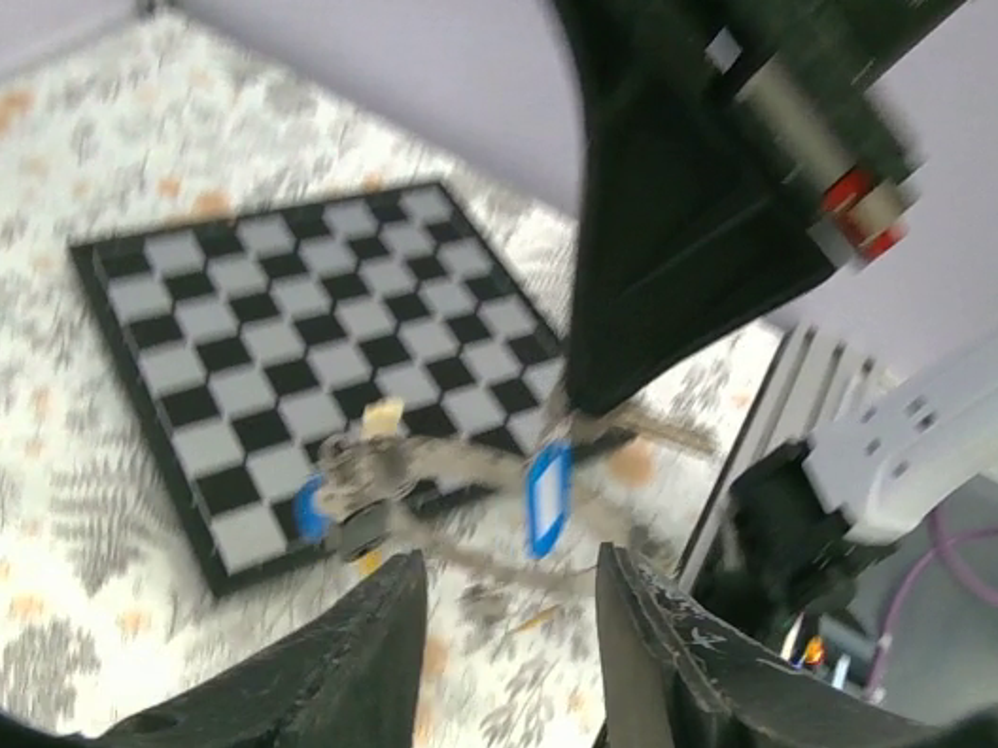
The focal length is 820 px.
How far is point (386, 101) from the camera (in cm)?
80.6
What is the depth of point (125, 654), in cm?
45.8
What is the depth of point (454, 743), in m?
0.472
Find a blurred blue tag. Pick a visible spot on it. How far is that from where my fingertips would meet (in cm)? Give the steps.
Where the fingertips would meet: pixel (509, 564), depth ~ 14.9 cm
Blurred blue tag: pixel (545, 499), depth ~ 25.5 cm
Ahead = object depth - fingertip depth = 25.5 - 14.9 = 10.6 cm
Right of the fingertips ~ 1.0 cm
Down from the fingertips ~ -0.7 cm
Distance = sqrt(ahead**2 + right**2 + down**2) = sqrt(10.6**2 + 1.0**2 + (-0.7)**2) = 10.7 cm
